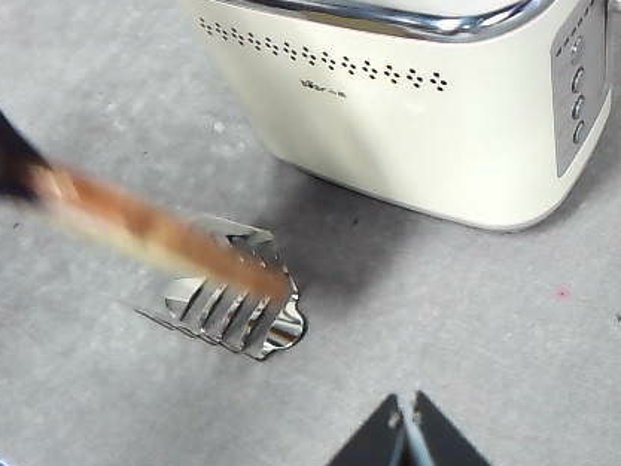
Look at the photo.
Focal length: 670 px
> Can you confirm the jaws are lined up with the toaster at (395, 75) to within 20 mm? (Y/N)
N
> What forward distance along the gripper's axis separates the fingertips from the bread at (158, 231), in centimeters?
around 18.7 cm
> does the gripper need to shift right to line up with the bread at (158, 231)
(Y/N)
N
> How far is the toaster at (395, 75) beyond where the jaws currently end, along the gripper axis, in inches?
around 10.0 in
